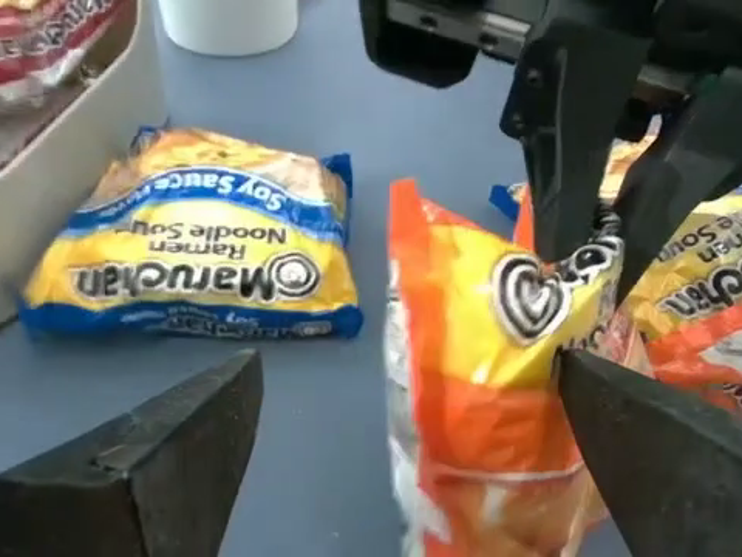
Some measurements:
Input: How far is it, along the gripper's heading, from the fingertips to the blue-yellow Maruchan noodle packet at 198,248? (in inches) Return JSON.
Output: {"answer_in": 3.9}
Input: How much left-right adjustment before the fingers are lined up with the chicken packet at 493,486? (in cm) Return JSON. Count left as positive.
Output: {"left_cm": -1.8}
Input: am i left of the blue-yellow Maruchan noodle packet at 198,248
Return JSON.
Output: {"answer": false}
